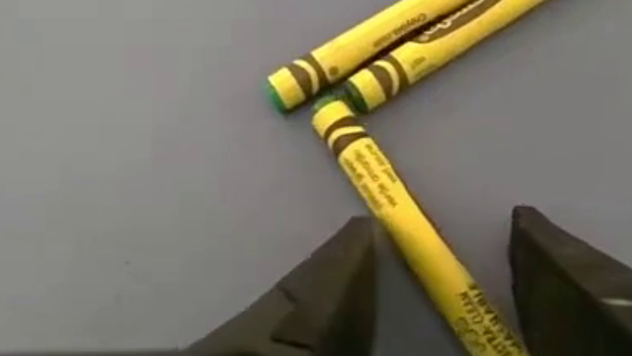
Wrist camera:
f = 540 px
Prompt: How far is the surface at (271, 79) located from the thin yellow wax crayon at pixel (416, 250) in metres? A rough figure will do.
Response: approx. 0.05 metres

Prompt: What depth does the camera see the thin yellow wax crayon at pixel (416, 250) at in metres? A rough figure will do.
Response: approx. 0.10 metres

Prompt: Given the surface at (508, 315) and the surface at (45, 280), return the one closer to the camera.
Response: the surface at (508, 315)

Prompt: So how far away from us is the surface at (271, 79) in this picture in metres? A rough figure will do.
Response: approx. 0.12 metres

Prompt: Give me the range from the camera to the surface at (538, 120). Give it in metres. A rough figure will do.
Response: approx. 0.11 metres

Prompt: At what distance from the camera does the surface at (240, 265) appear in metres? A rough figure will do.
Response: approx. 0.12 metres

